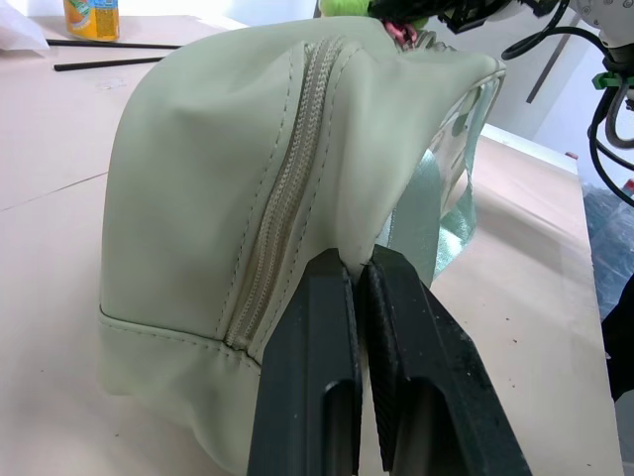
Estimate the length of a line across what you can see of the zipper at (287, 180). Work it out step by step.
Actual size ≈ 8.9 cm
Edge pixels: (242, 348), (327, 37)
Size in pixels = sqrt((327 - 242)^2 + (348 - 37)^2) = 322 px
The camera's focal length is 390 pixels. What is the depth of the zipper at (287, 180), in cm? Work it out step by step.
Depth = focal length * actual size / size in pixels = 390 * 8.9 / 322 = 10.8 cm
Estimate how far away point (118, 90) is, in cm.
40.5
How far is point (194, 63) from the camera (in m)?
0.104
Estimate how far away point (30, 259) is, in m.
0.206
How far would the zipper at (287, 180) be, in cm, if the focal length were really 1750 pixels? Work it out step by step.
Depth = focal length * actual size / size in pixels = 1750 * 8.9 / 322 = 48.4 cm
